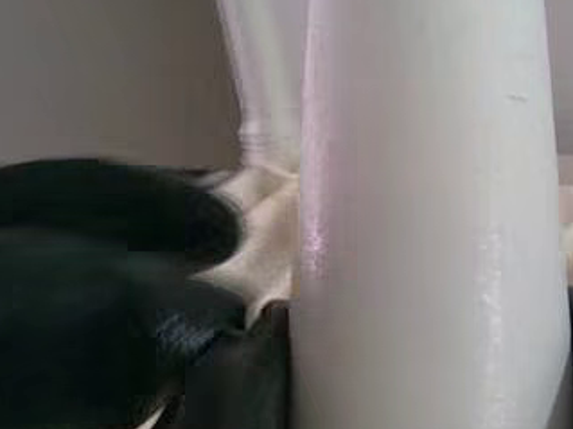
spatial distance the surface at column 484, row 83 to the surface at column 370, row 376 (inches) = 1.3
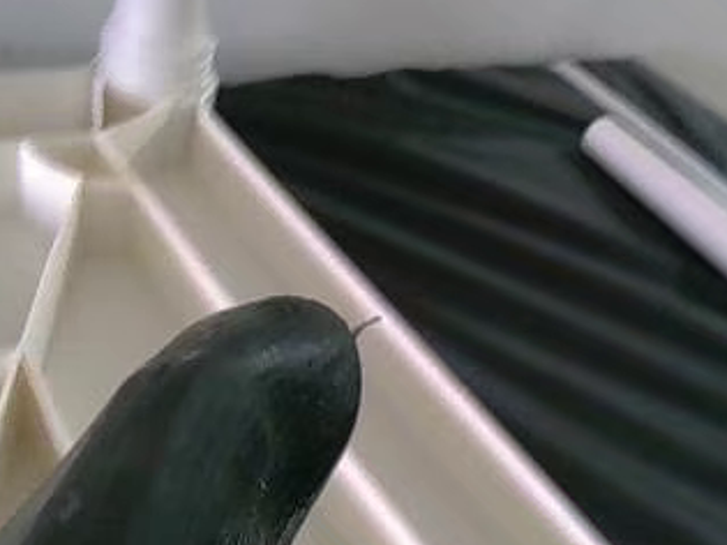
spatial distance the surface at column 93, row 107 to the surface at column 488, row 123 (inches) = 10.3
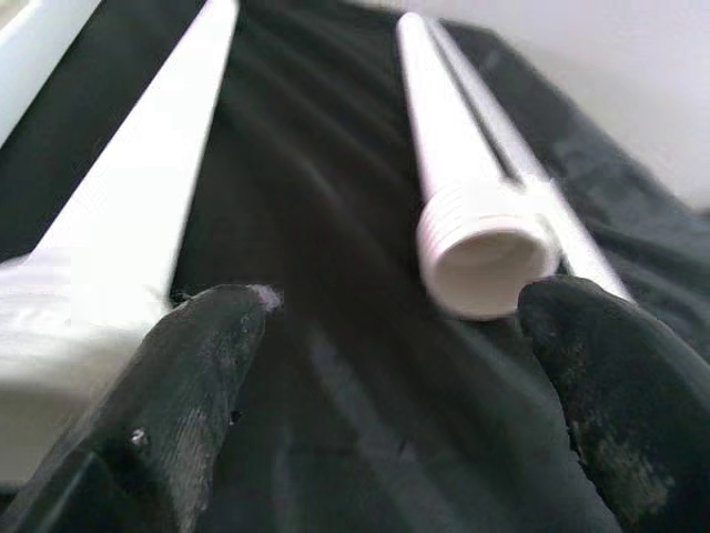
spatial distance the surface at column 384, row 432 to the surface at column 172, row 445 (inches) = 3.7
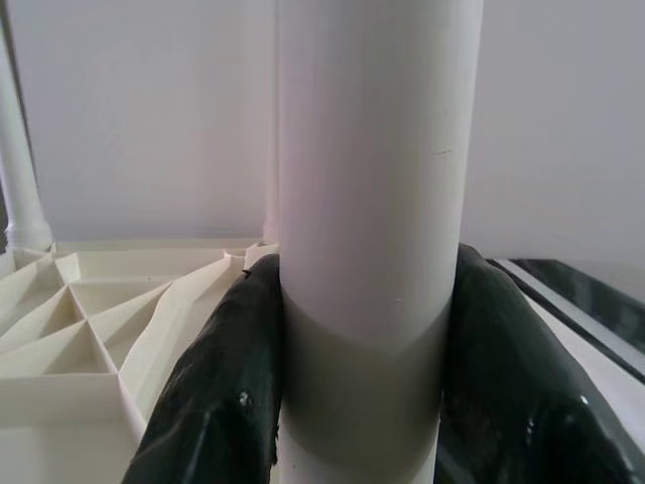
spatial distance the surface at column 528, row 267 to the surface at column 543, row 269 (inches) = 0.8
